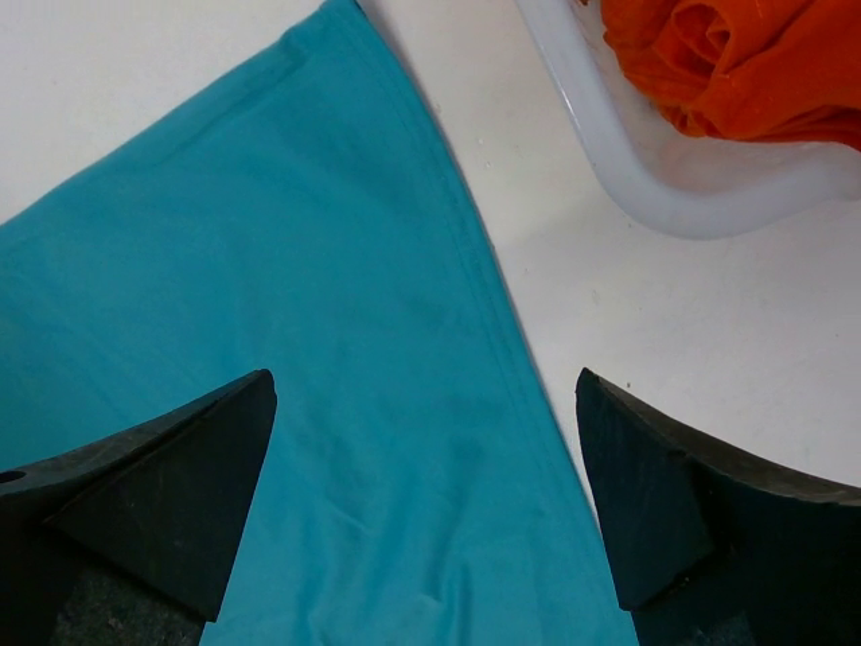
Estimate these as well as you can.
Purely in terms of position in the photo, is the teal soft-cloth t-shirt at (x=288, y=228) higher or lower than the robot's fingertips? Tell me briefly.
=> The teal soft-cloth t-shirt at (x=288, y=228) is higher in the photo.
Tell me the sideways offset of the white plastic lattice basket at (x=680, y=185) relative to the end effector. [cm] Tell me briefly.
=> 8 cm to the right or so.
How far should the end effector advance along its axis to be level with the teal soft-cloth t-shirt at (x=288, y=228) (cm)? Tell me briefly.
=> About 15 cm along the axis.
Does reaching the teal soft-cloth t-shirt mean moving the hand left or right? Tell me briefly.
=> The teal soft-cloth t-shirt? left.
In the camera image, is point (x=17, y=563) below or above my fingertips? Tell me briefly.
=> Point (x=17, y=563) appears below the fingertips in the camera image.
